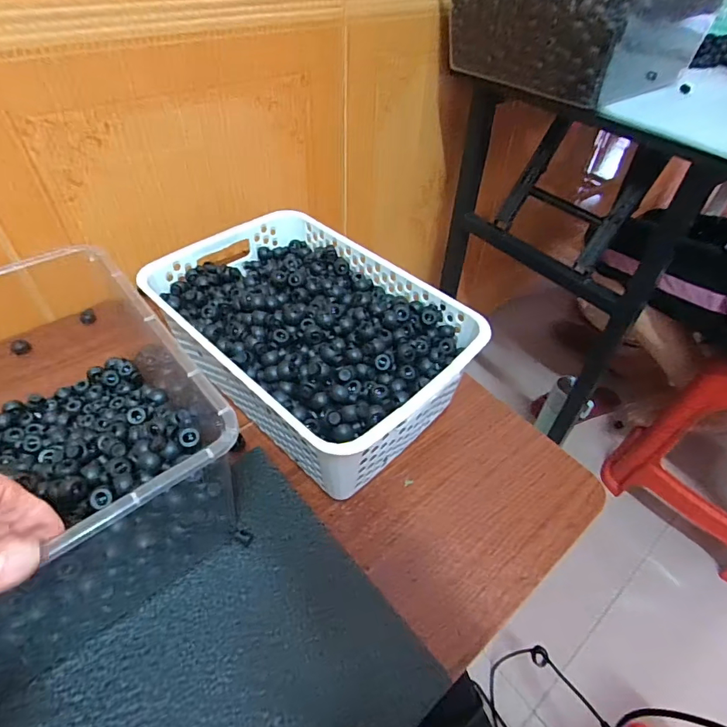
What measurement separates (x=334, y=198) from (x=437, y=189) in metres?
0.25

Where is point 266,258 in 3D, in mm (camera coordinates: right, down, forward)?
(-116, -127, 552)

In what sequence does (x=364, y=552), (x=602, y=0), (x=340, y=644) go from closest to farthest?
(x=340, y=644) → (x=364, y=552) → (x=602, y=0)

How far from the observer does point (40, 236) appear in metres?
0.51

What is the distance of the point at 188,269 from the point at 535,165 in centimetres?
56.3

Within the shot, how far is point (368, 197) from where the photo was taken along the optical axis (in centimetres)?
76.6

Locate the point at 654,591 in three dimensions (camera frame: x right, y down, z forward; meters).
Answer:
(0.605, 0.470, 0.945)

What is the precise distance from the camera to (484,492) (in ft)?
1.43

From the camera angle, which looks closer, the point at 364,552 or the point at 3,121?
the point at 364,552

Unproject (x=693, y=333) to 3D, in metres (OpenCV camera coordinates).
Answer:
(0.577, -0.053, 0.776)

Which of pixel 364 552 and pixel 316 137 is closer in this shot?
pixel 364 552

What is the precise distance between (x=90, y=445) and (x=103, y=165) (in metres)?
0.32

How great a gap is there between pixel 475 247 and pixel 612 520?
2.303ft

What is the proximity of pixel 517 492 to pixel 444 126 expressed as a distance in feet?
2.06

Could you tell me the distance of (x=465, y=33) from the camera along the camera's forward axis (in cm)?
60.8

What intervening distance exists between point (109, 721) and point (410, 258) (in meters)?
0.83

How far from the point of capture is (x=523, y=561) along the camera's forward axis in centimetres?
39.8

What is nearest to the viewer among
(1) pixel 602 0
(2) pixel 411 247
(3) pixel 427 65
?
(1) pixel 602 0

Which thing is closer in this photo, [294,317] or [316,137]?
[294,317]

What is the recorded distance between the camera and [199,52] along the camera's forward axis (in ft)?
1.63

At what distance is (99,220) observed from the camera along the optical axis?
1.762 ft

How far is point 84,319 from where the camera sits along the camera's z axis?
0.55m

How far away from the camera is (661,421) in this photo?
877mm
